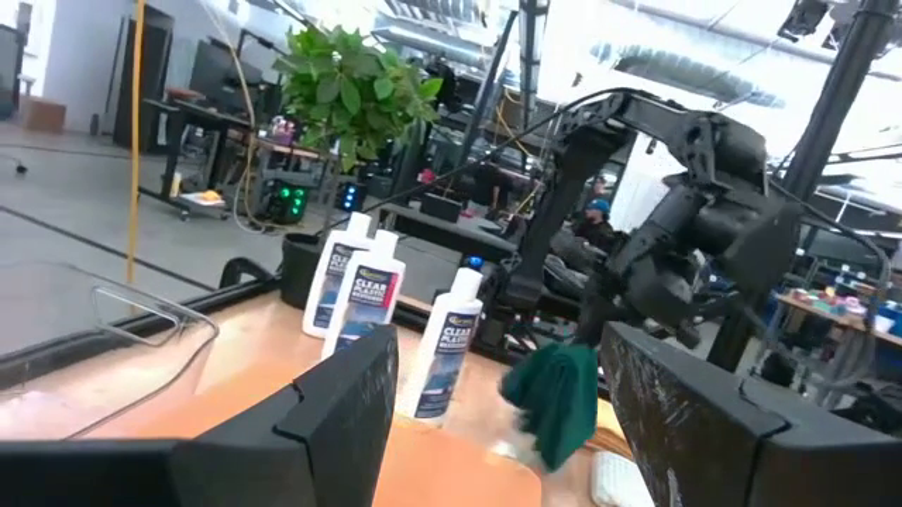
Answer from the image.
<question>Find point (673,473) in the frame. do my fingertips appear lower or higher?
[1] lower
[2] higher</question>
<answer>[2] higher</answer>
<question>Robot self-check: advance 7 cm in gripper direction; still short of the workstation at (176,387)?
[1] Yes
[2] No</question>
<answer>[1] Yes</answer>
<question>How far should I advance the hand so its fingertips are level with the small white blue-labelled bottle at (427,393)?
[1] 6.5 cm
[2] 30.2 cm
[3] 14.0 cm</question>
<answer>[2] 30.2 cm</answer>
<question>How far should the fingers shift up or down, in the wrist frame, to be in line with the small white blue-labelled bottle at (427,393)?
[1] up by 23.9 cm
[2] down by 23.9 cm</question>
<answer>[2] down by 23.9 cm</answer>
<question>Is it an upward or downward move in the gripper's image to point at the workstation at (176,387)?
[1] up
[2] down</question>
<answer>[2] down</answer>
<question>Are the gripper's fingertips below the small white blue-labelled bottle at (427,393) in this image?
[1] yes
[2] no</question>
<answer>[2] no</answer>
